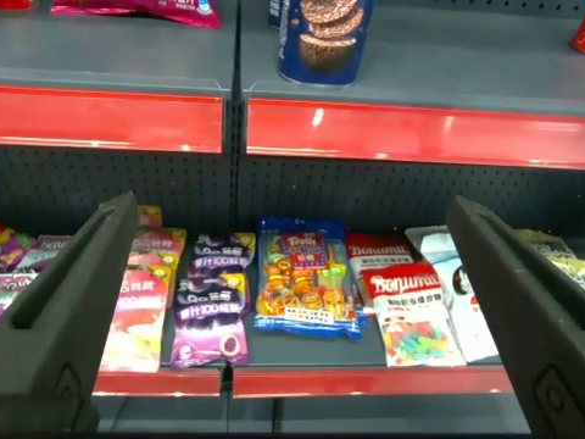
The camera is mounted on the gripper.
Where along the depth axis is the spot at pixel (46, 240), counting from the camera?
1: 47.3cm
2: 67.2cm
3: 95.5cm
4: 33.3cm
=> 2
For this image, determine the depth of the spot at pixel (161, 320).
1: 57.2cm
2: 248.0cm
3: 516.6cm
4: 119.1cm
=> 1
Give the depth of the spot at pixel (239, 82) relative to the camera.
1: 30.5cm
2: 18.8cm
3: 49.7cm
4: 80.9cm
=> 1
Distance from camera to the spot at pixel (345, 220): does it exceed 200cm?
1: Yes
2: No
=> 2
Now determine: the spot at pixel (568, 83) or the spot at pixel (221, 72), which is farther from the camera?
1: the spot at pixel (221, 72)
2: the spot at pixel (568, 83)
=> 2
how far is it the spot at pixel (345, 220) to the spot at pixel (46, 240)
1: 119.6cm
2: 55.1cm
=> 2
